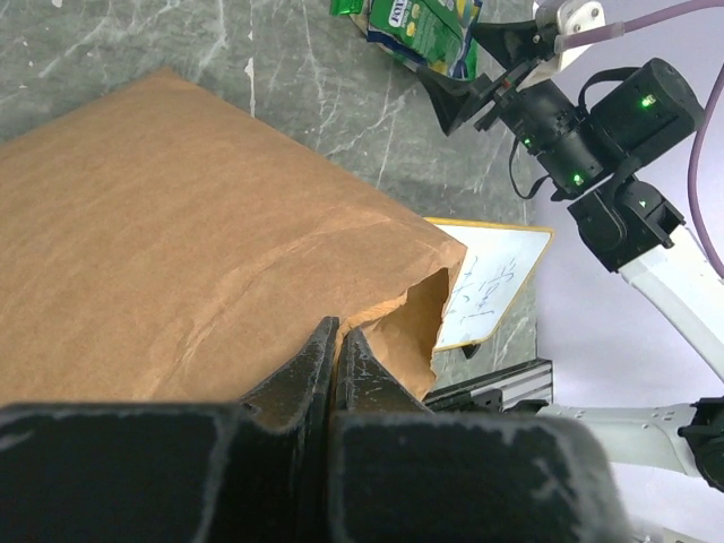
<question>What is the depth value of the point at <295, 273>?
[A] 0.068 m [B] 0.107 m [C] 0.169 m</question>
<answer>[C] 0.169 m</answer>
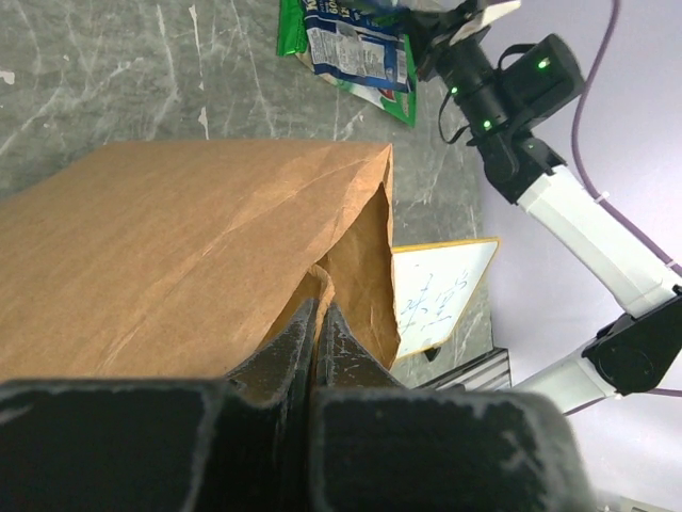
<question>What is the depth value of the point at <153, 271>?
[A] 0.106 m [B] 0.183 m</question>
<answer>[B] 0.183 m</answer>
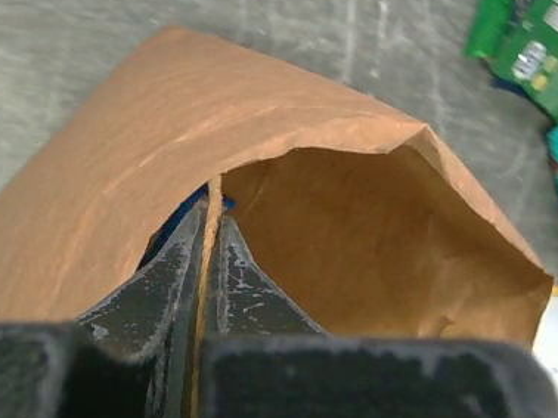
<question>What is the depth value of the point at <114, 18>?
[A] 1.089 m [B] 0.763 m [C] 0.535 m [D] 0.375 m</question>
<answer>[C] 0.535 m</answer>
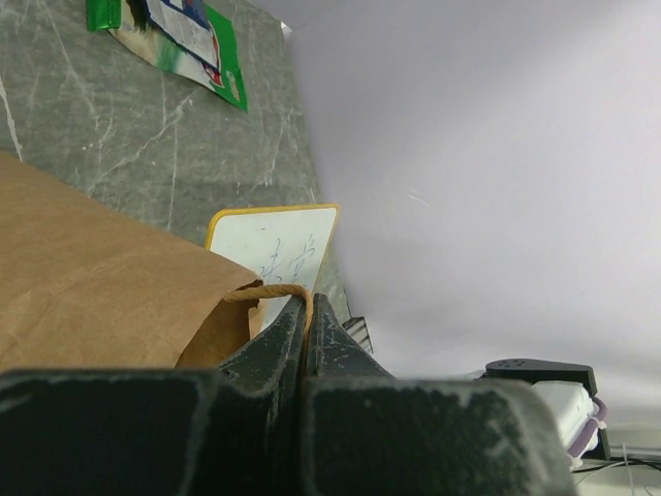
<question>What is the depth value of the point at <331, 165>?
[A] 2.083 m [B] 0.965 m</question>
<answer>[B] 0.965 m</answer>
